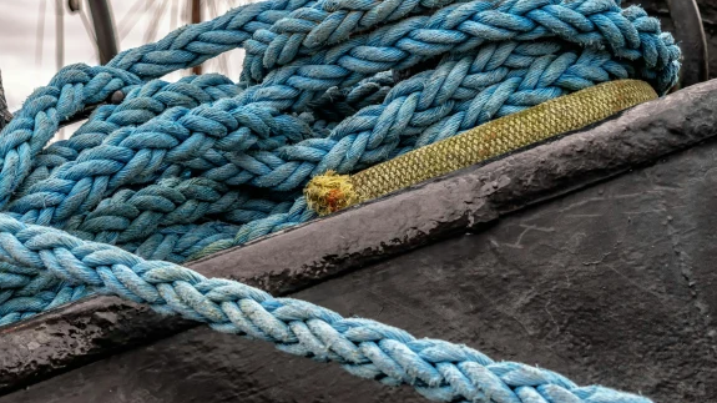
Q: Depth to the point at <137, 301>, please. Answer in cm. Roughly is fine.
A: 143 centimetres.
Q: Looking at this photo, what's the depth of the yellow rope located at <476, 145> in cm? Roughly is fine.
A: 154 centimetres.
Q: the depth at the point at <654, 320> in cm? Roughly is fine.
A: 147 centimetres.
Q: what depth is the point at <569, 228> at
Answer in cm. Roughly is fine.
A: 147 centimetres.
